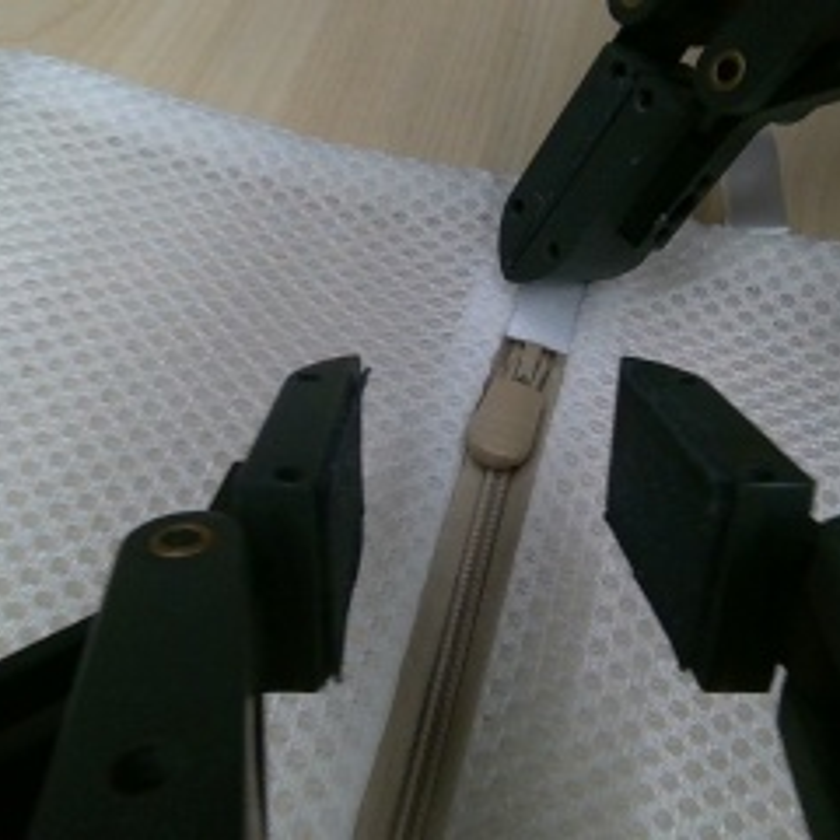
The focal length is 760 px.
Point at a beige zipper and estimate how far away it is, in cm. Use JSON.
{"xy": [467, 614], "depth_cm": 11.8}
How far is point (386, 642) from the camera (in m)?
0.115
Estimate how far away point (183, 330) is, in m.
0.131
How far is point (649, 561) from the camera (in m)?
0.082
